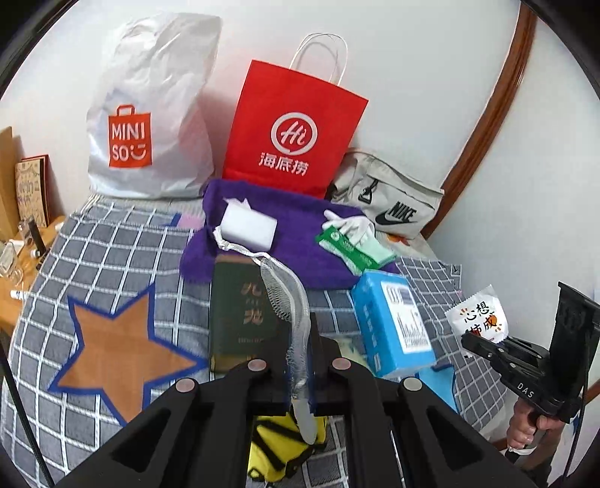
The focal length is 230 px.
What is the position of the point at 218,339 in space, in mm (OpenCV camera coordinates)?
(-68, 68, 185)

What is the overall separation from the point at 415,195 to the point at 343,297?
14.49 inches

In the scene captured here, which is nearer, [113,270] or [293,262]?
[113,270]

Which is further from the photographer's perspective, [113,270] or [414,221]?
[414,221]

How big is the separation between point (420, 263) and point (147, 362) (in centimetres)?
60.4

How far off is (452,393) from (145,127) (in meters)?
0.64

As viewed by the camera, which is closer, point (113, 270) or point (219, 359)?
point (219, 359)

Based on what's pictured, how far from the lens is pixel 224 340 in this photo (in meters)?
0.19

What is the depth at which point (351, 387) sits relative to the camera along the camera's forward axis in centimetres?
6.2

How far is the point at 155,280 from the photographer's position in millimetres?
257

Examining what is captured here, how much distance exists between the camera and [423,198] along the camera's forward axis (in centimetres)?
54.4

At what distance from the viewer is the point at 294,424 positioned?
18.8 cm

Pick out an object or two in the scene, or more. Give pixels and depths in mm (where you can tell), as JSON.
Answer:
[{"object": "checked bedspread", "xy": [112, 240], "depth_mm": 264}, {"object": "floppy see-through mesh pouch", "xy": [288, 300]}]

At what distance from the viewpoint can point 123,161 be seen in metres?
0.26

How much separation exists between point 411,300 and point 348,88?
475 millimetres

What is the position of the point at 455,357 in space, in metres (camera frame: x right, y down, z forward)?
(0.312, 0.189, 0.346)

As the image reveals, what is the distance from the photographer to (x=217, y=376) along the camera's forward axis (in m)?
0.21

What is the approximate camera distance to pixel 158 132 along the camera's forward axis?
246mm
